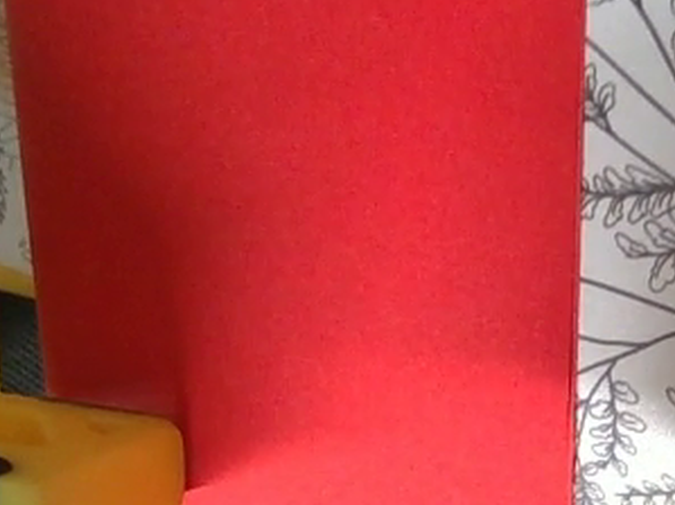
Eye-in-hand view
From where the picture was taken, the paper located at (299, 73) is about 118 millimetres away.
A string stretched from point (536, 280) to the paper located at (299, 73) would measure 41 millimetres.
distance from point (41, 240) to point (506, 404) is roughly 78 millimetres
Measured from the camera, point (536, 280) is 110 millimetres away.
